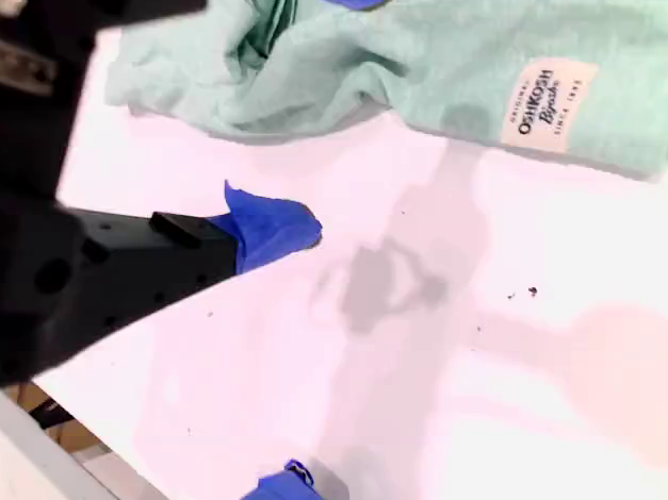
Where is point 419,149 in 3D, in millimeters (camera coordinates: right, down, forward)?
(33, -43, 175)

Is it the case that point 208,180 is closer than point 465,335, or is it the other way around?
point 465,335

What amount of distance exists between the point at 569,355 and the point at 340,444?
0.119 m

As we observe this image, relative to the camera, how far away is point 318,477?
0.230 m

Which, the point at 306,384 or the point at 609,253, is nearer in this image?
the point at 609,253

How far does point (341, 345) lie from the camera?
0.700 feet

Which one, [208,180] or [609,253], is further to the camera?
[208,180]

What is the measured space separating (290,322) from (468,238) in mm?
107

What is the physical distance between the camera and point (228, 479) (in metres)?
0.276

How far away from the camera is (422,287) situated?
182mm

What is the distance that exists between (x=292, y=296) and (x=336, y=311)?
0.092 feet

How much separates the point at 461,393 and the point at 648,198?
99mm

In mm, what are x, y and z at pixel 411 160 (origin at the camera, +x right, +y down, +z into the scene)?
(31, -39, 178)

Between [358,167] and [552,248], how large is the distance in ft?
0.280

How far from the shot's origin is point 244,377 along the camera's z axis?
0.853ft

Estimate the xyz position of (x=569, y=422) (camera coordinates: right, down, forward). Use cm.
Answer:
(7.8, 6.3, 15.2)

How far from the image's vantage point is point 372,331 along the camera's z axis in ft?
0.660

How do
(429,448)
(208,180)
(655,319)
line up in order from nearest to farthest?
(655,319), (429,448), (208,180)

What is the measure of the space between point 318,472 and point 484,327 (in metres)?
0.124

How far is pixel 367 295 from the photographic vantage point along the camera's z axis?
20.1 cm

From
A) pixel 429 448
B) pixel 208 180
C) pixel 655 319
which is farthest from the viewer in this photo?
pixel 208 180

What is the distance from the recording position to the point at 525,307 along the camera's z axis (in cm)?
15.7

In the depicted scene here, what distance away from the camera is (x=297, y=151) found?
0.214 m
